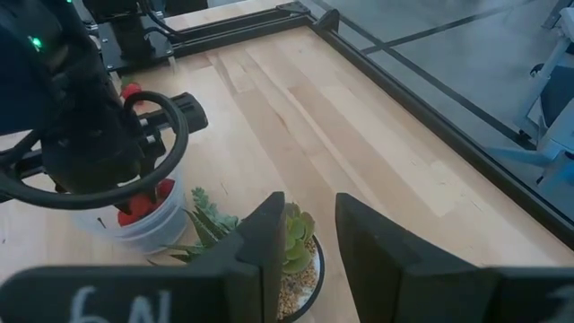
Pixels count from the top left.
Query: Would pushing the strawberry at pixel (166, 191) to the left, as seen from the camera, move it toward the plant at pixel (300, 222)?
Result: No.
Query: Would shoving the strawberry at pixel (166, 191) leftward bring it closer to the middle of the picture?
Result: No.
